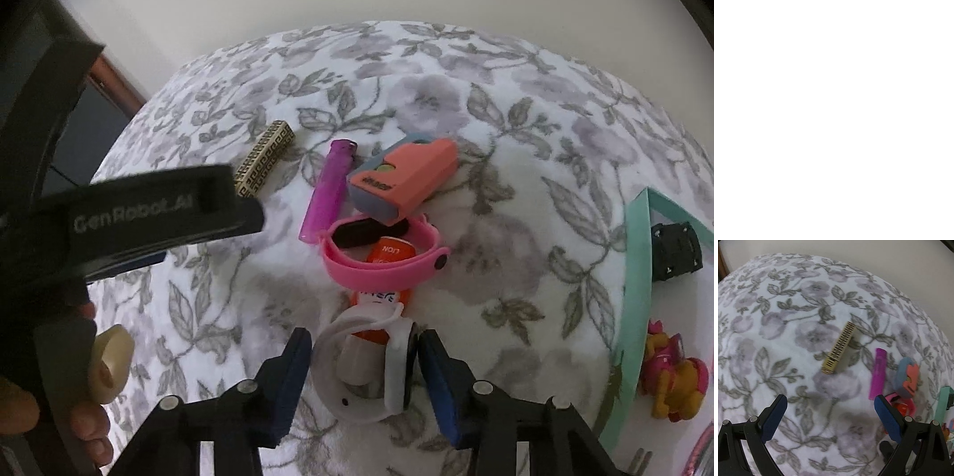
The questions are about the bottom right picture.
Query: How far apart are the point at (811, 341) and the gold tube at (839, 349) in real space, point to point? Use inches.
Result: 1.8 inches
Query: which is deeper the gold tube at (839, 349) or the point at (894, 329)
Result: the point at (894, 329)
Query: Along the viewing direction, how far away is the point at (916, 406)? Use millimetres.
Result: 155 millimetres
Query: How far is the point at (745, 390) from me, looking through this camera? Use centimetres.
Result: 11.8 centimetres
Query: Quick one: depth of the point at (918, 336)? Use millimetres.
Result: 199 millimetres
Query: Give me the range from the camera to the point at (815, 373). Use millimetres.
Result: 145 millimetres
